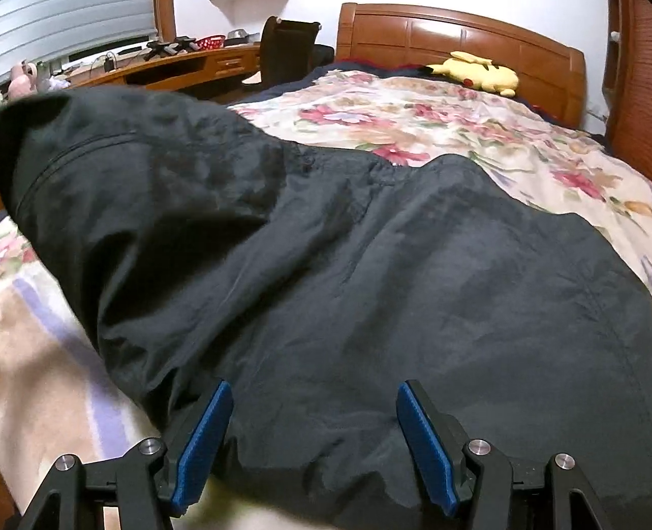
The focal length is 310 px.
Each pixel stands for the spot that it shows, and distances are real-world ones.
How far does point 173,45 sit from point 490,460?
191.6 centimetres

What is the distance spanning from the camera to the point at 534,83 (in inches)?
49.67

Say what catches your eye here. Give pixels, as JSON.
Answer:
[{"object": "dark grey nylon garment", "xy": [418, 284]}]

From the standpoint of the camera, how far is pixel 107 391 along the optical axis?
16.7 centimetres

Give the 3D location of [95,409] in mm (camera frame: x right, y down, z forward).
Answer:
(-151, 90, 155)

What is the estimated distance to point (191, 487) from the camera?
0.201 feet

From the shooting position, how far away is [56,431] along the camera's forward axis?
0.442ft

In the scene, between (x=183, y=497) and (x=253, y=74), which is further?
(x=253, y=74)

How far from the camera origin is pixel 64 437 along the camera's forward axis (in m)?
0.133

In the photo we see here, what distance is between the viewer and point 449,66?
53.29 inches

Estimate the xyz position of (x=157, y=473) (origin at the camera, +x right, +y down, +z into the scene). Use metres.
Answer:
(-0.042, 0.051, 0.060)

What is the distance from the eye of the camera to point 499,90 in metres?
1.265

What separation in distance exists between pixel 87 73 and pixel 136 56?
310mm

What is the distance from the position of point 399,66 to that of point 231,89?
919 millimetres

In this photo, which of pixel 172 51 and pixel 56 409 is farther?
pixel 172 51

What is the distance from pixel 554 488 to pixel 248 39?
2.458 m

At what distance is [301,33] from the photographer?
44.71 inches
